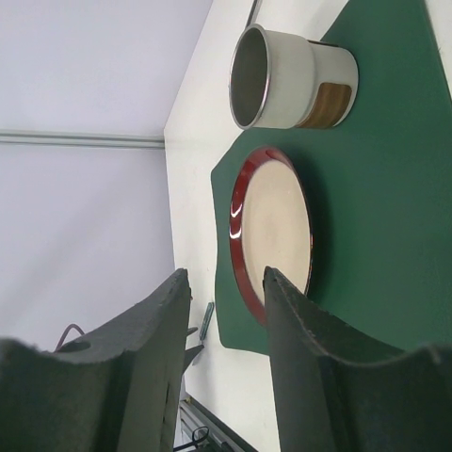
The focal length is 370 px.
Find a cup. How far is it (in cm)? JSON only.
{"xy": [291, 80], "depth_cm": 26.0}
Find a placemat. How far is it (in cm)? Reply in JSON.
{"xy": [404, 270], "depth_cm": 25.2}
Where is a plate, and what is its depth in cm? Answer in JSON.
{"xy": [270, 228], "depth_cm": 41.9}
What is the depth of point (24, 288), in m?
0.91
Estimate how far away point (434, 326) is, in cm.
23.1
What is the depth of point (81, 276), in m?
0.95
